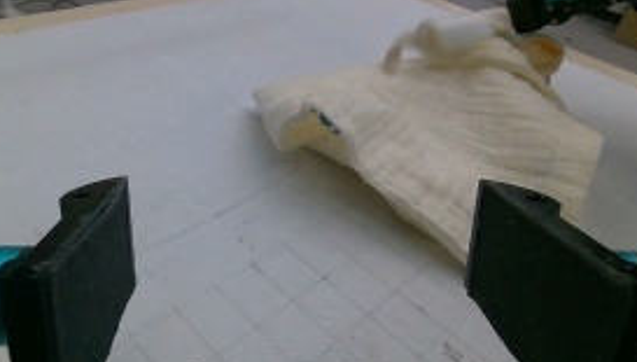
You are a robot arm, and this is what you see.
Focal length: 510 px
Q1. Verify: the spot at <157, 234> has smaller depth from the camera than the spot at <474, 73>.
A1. Yes.

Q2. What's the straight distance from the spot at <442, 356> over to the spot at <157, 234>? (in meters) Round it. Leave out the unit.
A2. 0.13

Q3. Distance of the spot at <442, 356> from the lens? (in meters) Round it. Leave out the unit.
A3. 0.20

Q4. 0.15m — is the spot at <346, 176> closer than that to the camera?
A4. No.

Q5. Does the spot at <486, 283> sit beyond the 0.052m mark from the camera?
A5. Yes.

